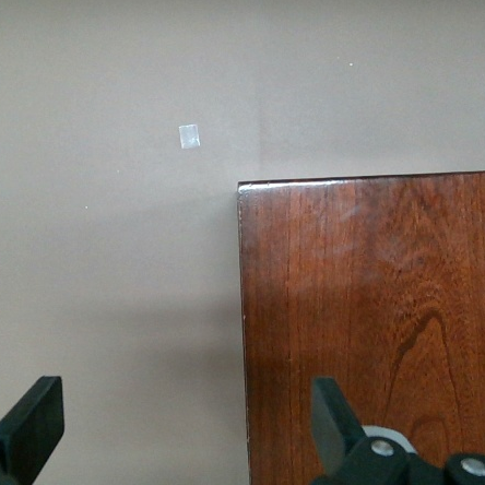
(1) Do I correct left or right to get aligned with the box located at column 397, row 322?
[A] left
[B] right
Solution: B
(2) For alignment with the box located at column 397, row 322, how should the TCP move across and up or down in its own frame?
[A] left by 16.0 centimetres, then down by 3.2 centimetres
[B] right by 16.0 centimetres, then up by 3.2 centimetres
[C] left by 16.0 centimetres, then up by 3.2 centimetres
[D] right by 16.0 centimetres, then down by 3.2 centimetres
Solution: D
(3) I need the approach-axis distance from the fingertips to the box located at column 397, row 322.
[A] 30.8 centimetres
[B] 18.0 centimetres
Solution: B
